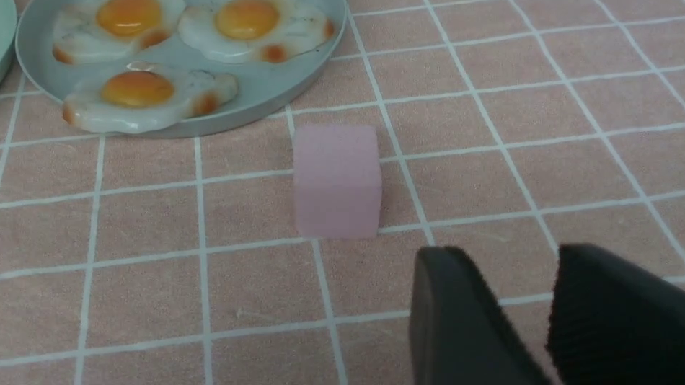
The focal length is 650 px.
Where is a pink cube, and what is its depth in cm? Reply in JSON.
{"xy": [337, 180], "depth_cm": 25.0}
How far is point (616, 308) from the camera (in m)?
0.092
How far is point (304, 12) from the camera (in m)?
0.370
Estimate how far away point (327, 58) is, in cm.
33.0
